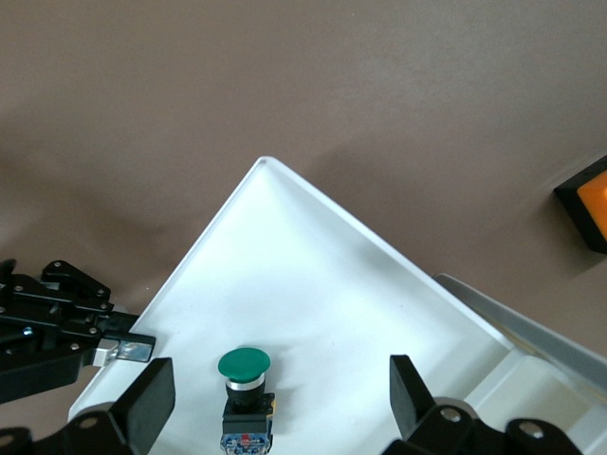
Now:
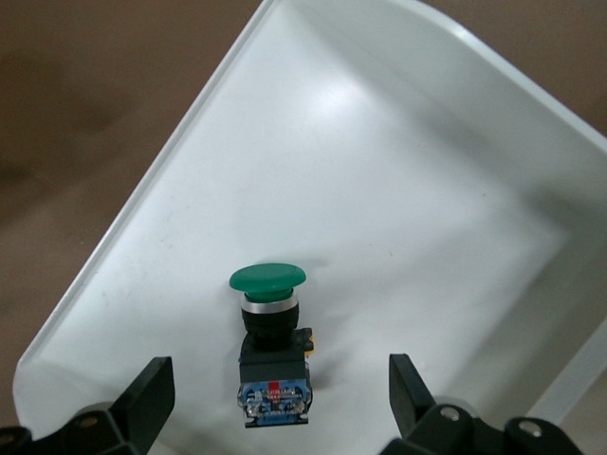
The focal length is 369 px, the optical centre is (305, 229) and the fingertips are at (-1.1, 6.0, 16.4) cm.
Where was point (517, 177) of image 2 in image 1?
[426, 295]
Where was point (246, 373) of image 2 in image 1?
[226, 427]
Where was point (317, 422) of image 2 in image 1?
out of view
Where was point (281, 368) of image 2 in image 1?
[250, 425]
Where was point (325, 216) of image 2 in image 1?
[287, 316]
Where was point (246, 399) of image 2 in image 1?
[225, 444]
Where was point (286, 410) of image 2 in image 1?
[253, 453]
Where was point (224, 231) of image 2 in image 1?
[215, 324]
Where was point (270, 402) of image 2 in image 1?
[242, 447]
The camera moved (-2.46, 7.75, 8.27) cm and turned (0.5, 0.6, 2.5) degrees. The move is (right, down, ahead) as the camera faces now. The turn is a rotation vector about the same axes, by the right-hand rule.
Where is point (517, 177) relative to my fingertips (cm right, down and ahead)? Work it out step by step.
Same point in image 1: (426, 295)
Lens distortion: small
Without the rotation = (426, 295) rotated by (-0.5, -0.6, -2.5) degrees = (425, 293)
Parallax in y = 293 - 177 = 116 px
Pixels from centre = 293 - 229 = 64 px
Depth = (focal length * move down - pixels from centre * move ahead) / parallax = (369 * 7.75 - 64 * 8.27) / 116 = (2859.75 - 529.28) / 116 = 2330.47 / 116 = 20.1 cm
Right of the camera ≈ 11.7 cm
Down from the camera ≈ -2.8 cm
From the fingertips = (right, down, depth) - fingertips = (11.7, -2.8, 20.1) - (-1.1, 6.0, 16.4) = (12.8, -8.8, 3.7) cm
Between the fingers? no
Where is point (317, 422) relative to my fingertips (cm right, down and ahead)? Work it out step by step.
Same point in image 1: out of view, so can't triangulate
Estimated depth ≈ 21.1 cm
Right of the camera ≈ 0.7 cm
Down from the camera ≈ 11.2 cm
From the fingertips = (right, down, depth) - fingertips = (0.7, 11.2, 21.1) - (-1.1, 6.0, 16.4) = (1.8, 5.2, 4.7) cm
Between the fingers? no
